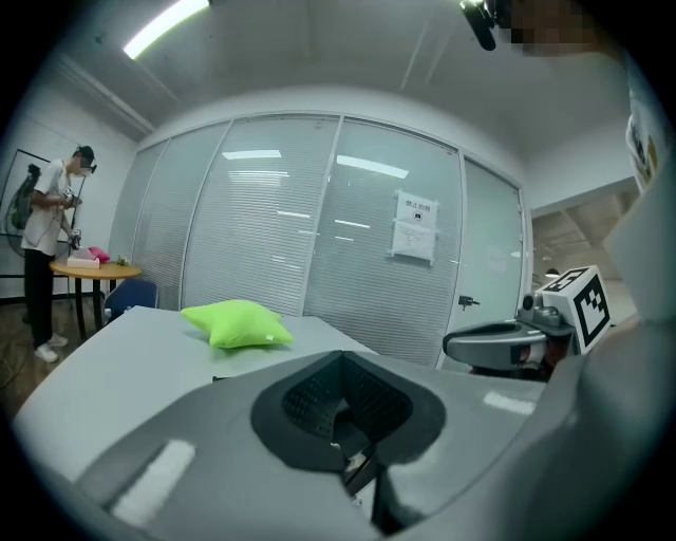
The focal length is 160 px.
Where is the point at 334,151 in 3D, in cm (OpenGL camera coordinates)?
(-4.4, 89.6, -101.1)

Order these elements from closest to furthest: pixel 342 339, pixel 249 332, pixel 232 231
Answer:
pixel 249 332
pixel 342 339
pixel 232 231

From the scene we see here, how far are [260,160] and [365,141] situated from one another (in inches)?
32.92

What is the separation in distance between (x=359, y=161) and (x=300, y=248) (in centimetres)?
77.5

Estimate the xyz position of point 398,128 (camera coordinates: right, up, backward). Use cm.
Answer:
(48.7, 120.5, -101.2)

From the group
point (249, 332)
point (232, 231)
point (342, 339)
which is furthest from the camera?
point (232, 231)

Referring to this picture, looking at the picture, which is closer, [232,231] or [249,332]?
[249,332]

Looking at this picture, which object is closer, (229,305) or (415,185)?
(229,305)

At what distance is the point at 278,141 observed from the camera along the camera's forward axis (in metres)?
1.02

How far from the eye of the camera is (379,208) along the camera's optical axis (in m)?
1.02

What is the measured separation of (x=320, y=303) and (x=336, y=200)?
701 millimetres

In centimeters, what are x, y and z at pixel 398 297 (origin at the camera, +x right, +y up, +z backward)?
(39.2, -16.8, -102.5)

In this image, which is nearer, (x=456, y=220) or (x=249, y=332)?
(x=249, y=332)

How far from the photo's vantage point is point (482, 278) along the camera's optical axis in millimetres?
1034

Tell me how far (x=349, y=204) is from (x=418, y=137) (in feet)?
3.02

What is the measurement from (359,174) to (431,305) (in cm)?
106.3

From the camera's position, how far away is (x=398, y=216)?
1019 mm

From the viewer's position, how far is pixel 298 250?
1.01 metres

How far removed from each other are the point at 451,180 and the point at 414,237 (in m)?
0.65

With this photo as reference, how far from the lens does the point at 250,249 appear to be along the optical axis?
3.291ft

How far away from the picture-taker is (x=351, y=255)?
1021 millimetres

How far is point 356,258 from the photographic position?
102.2cm

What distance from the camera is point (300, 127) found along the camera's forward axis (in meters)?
1.03
